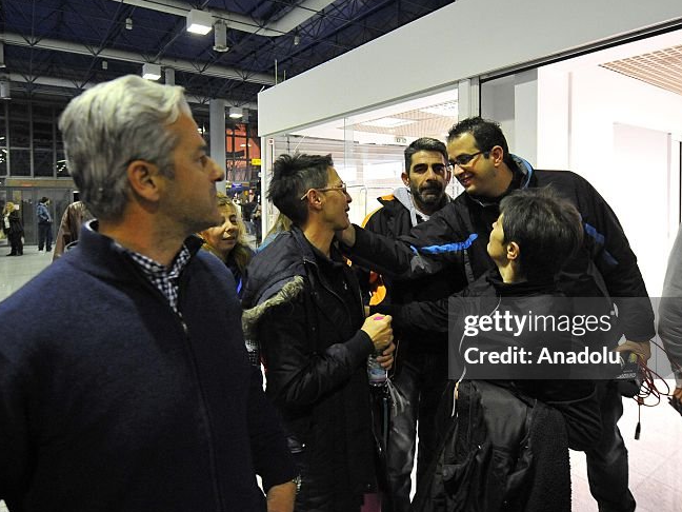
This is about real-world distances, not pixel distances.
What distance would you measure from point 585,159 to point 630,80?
76 cm

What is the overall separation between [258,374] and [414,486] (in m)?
1.92

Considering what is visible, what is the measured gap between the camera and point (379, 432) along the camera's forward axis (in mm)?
2069

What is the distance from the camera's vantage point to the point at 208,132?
20283mm

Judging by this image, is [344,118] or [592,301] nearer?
[592,301]

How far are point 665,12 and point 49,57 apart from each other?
1800 cm

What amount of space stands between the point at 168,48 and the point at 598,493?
16.1 meters

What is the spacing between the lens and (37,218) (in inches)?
585

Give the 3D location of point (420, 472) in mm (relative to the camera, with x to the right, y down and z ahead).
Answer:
(363, 979, 2243)

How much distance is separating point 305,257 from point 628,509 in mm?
1896

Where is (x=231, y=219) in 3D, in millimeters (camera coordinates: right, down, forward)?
(-638, -218, 2720)

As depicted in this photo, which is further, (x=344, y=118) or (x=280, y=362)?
(x=344, y=118)

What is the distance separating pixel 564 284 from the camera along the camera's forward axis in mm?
1953

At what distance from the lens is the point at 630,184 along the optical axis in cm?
411

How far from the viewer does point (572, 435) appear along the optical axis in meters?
1.50

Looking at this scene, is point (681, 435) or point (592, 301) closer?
point (592, 301)

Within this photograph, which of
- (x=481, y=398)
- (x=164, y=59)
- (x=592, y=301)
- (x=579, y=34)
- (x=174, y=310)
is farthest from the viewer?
(x=164, y=59)

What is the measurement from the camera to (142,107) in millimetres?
852

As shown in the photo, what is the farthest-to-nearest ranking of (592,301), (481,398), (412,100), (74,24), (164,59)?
(164,59)
(74,24)
(412,100)
(592,301)
(481,398)

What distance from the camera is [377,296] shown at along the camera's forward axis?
8.19ft

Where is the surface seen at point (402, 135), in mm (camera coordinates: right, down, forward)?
(781, -1549, 5889)

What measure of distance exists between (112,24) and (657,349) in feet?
44.9

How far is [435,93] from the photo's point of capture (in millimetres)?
4497
